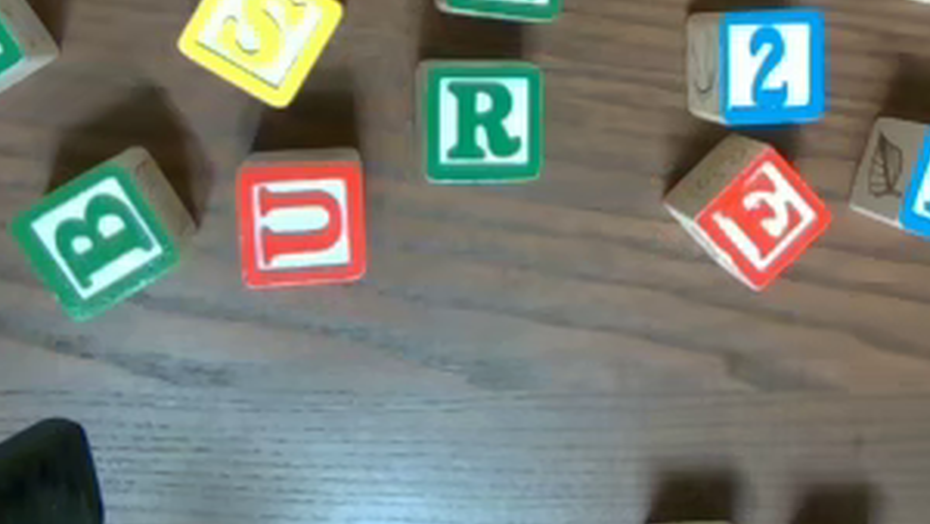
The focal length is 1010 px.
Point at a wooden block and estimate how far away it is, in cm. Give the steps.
Position in the image: (100, 234)
Opposite edges: (72, 180), (141, 287)
Size in pixels = √((141 − 72)² + (287 − 180)²) = 127 px
Actual size ≈ 3.0 cm
Depth = focal length × actual size ÷ size in pixels = 1010 × 3.0 ÷ 127 = 23.9 cm
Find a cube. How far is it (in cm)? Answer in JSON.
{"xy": [265, 17], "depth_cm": 24.4}
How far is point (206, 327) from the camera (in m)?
0.278
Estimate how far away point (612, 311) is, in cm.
30.2
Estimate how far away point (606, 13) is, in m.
0.292
